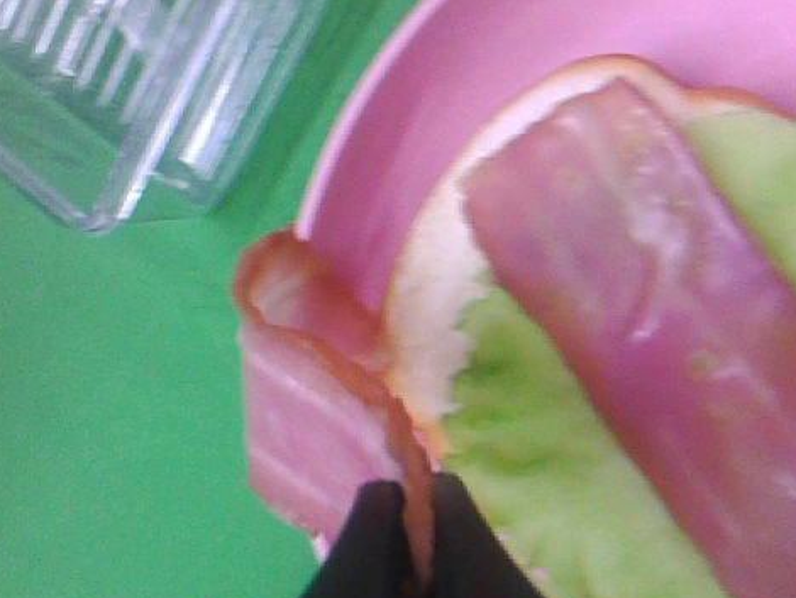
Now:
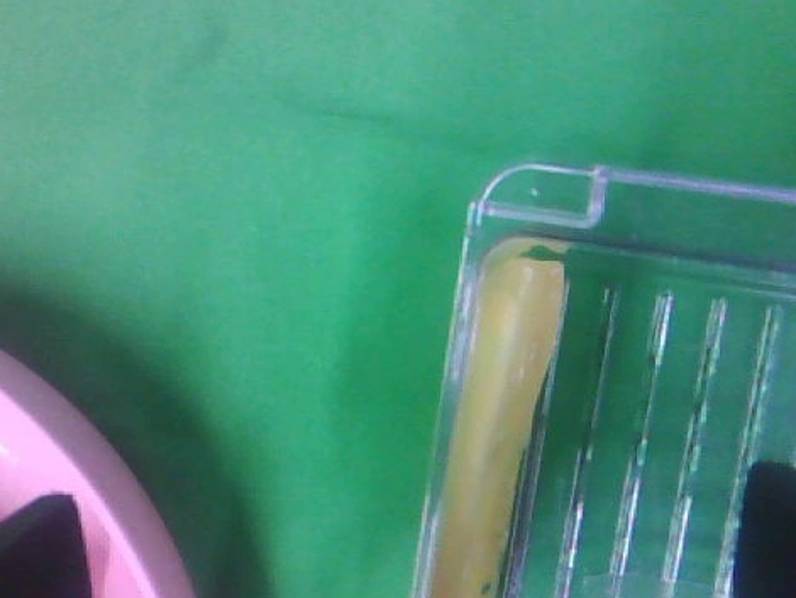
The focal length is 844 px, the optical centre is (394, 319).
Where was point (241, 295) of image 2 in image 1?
out of view
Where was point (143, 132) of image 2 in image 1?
out of view
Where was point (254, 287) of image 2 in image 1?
out of view
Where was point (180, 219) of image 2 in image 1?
out of view
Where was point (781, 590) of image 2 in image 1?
on the gripper
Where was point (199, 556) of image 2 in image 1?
out of view
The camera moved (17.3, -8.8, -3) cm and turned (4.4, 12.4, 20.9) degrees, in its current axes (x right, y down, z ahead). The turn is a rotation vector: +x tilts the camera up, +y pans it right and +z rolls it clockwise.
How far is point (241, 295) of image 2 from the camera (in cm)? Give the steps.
Match in image 1: out of view, so can't triangulate
Depth by eye ~ 20.4 cm
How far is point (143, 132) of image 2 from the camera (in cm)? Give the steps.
Match in image 1: out of view, so can't triangulate
Depth by eye ~ 20.7 cm
